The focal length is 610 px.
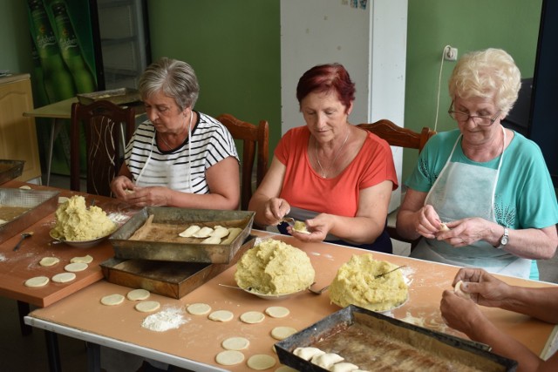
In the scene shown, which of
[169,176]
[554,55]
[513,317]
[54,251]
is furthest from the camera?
[554,55]

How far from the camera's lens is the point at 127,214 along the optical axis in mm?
2621

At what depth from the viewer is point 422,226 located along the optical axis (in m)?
2.12

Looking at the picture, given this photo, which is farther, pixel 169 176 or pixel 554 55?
pixel 554 55

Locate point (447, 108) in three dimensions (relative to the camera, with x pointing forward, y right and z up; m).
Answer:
(4.67, 1.28, 0.59)

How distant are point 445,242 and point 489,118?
0.50 meters

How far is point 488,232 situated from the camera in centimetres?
211

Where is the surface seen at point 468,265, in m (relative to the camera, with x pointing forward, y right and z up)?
(2.31, 0.71, -0.30)

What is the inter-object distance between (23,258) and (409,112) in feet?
11.1

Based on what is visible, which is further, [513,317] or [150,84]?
[150,84]

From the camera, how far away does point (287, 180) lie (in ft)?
8.82

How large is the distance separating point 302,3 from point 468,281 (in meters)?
2.91

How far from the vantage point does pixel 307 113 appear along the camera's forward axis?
251cm

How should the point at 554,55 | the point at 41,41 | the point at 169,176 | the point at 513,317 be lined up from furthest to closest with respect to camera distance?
the point at 41,41
the point at 554,55
the point at 169,176
the point at 513,317

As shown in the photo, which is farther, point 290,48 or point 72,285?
point 290,48

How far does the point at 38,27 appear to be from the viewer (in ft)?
18.6

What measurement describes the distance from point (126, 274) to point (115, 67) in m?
4.08

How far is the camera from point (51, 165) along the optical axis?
6.05m

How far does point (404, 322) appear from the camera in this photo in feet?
5.14

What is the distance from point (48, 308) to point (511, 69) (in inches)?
69.1

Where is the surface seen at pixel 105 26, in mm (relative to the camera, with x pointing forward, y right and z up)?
(5551, -1573, 1443)

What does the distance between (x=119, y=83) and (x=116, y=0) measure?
74cm

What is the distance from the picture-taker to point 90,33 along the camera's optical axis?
5.51 metres
